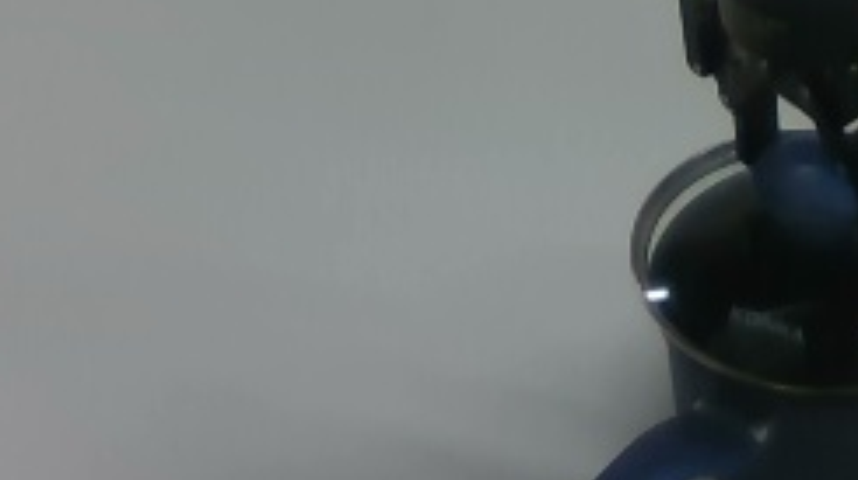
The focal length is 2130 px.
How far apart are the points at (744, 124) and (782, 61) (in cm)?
11.3
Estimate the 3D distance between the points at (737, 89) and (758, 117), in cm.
3.9
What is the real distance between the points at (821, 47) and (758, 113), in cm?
12.6
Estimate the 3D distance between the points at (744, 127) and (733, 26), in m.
0.112
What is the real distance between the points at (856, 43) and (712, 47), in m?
0.115
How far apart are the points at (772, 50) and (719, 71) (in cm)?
10.9
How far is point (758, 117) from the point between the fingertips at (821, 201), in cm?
4.7
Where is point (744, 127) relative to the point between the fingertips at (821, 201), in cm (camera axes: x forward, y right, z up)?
0.3, -3.4, 3.3
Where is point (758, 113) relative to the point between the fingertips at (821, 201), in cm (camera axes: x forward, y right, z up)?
0.5, -2.8, 3.9
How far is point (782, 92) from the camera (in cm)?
90.2
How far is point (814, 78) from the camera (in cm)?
87.0
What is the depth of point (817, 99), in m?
0.867
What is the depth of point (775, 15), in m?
0.826
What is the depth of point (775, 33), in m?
0.833
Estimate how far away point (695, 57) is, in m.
0.947
